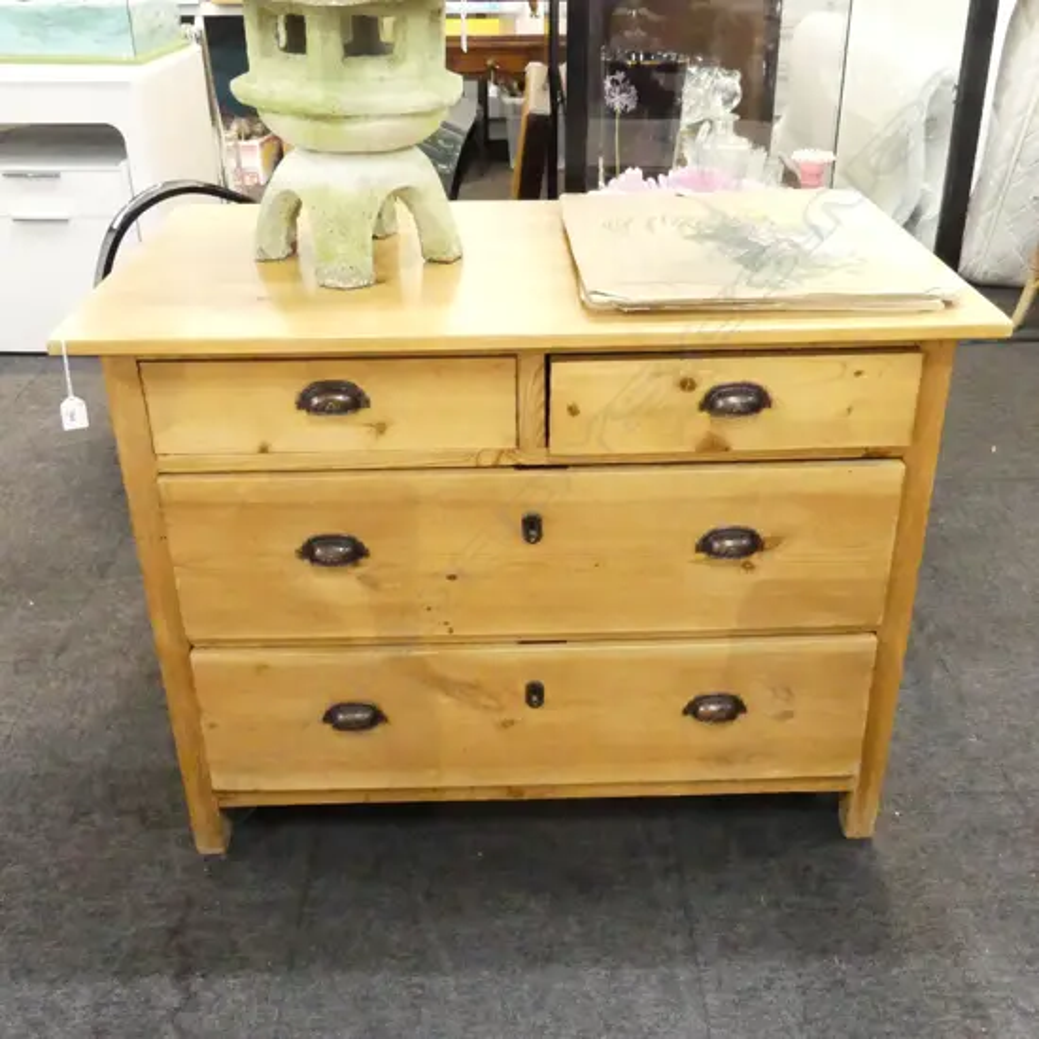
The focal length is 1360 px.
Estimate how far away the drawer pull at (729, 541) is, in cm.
168.1
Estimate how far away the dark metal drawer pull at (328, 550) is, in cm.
168.1
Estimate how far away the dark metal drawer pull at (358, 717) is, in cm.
181.2
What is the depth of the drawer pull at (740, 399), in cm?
167.5
